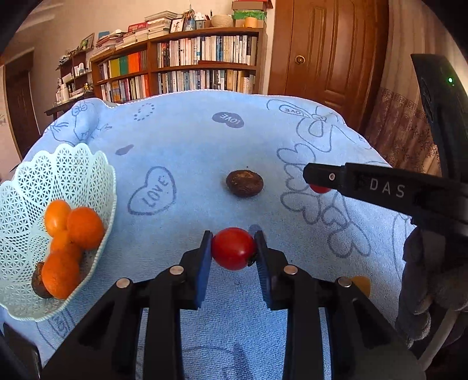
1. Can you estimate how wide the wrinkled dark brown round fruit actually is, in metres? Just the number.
0.042
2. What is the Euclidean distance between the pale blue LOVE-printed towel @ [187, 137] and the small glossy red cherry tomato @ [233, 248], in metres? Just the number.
0.239
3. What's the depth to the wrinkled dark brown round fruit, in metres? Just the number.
0.192
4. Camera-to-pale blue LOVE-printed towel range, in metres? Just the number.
0.291
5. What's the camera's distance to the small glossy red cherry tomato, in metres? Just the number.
0.103
